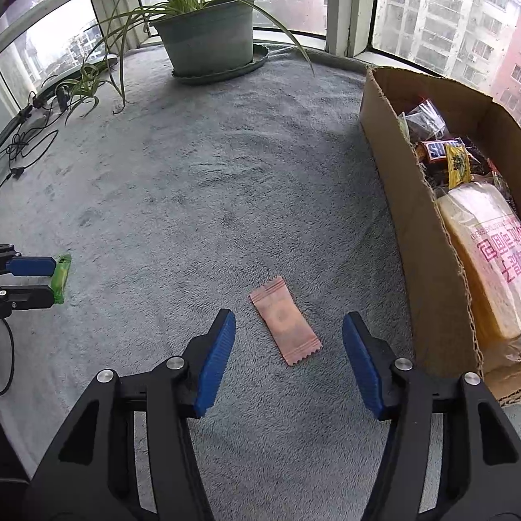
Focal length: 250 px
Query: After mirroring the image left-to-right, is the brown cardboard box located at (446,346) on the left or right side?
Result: left
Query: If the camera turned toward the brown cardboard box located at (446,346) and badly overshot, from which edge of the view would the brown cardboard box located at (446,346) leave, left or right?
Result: left
